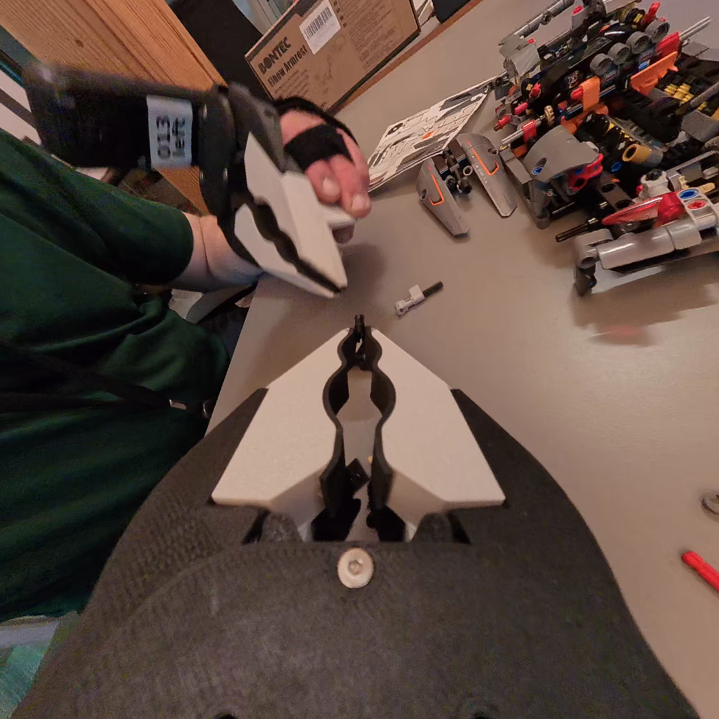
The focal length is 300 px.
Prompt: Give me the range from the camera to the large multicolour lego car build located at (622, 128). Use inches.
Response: Somewhere near 6.5in.

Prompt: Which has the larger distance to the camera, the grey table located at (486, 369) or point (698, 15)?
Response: Farther: point (698, 15)

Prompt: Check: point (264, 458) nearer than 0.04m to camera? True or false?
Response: False

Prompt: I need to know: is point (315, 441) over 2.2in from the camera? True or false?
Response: True

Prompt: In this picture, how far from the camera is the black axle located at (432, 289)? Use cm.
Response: Somewhere near 22.4cm.

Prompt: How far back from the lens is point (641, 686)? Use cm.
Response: The camera is 4.1cm from point (641, 686).

